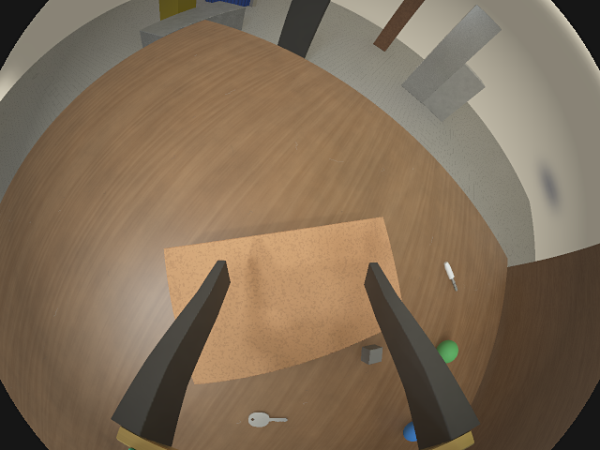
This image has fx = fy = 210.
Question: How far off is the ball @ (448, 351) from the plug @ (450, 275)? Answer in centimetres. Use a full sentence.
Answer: The actual distance between the plug @ (450, 275) and the ball @ (448, 351) is close to 12.9 cm.

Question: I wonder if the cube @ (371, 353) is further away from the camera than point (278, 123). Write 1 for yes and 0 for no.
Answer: 0

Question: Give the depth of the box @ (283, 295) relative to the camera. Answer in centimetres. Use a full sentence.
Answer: From the viewpoint of this photo, the box @ (283, 295) is 16.4 cm away.

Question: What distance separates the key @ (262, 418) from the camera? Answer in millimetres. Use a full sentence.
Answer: Looking through the camera, the key @ (262, 418) is about 162 mm away.

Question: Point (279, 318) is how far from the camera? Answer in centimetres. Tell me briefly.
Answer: Point (279, 318) sits 15.9 cm from the camera.

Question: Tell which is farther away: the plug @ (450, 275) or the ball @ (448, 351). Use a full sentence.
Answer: Seen from the camera, of the plug @ (450, 275) and the ball @ (448, 351) the further one is the plug.

